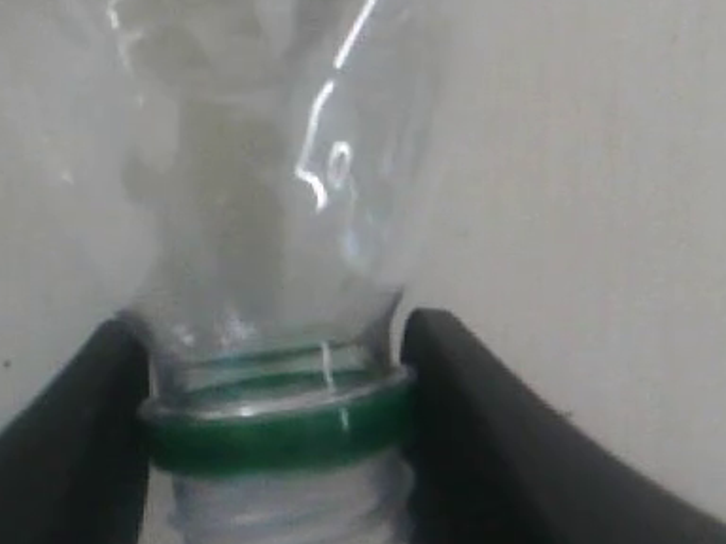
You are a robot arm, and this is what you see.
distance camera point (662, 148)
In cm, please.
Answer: 14.3 centimeters
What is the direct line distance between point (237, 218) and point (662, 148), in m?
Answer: 0.064 meters
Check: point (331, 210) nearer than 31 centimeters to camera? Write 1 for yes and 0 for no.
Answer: 1
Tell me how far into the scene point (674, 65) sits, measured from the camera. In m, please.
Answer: 0.144 meters
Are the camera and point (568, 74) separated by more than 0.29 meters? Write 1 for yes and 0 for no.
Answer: 0
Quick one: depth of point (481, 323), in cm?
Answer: 14.1 centimeters
